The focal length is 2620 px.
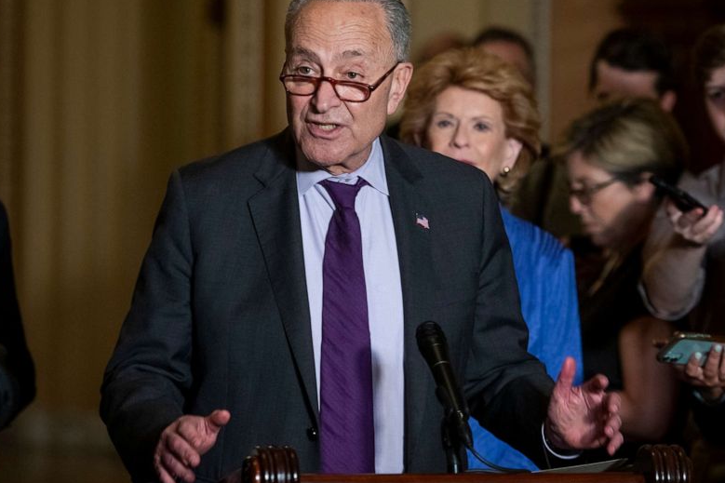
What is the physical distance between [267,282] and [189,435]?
35.3 inches

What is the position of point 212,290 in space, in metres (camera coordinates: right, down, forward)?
(-0.29, 0.10, 5.06)

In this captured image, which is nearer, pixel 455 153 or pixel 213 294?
pixel 213 294

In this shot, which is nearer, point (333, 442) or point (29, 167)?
point (333, 442)

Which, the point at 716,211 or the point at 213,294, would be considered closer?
the point at 213,294

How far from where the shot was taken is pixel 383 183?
17.6ft

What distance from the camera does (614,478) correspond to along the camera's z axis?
167 inches

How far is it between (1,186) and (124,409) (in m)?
13.0

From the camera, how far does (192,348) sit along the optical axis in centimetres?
515

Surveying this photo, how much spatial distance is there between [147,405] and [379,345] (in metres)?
0.56

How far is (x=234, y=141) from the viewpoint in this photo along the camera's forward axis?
12.9 meters

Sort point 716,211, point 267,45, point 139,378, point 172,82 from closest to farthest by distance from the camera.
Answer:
point 139,378
point 716,211
point 267,45
point 172,82

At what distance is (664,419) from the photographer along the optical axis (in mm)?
6977

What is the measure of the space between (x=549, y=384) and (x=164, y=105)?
39.6 feet

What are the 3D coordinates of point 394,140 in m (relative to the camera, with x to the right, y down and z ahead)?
(0.07, -0.22, 5.63)

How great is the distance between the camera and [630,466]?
14.3 ft

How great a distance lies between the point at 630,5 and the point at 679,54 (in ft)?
1.20

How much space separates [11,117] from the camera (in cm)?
1763

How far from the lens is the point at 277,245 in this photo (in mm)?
5121

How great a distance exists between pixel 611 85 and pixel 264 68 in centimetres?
276

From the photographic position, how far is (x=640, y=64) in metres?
9.29

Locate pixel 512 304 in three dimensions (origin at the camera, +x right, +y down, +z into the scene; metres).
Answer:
(0.31, 0.13, 5.52)

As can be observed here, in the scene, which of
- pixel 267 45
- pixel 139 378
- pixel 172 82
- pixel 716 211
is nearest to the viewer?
pixel 139 378
